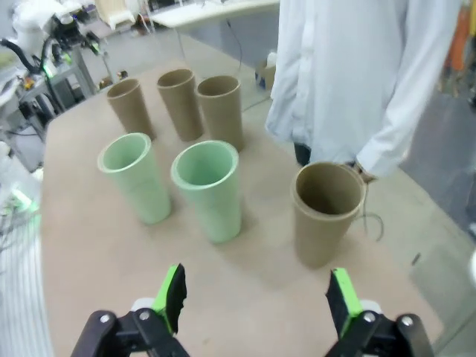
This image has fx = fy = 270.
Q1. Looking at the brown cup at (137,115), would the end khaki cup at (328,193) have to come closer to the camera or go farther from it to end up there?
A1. farther

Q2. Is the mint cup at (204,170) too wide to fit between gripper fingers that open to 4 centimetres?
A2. yes

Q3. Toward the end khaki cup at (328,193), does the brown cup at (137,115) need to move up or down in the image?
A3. down

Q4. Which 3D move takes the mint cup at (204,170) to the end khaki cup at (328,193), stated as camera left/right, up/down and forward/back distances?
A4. right 17.8 centimetres; down 3.4 centimetres; back 6.5 centimetres

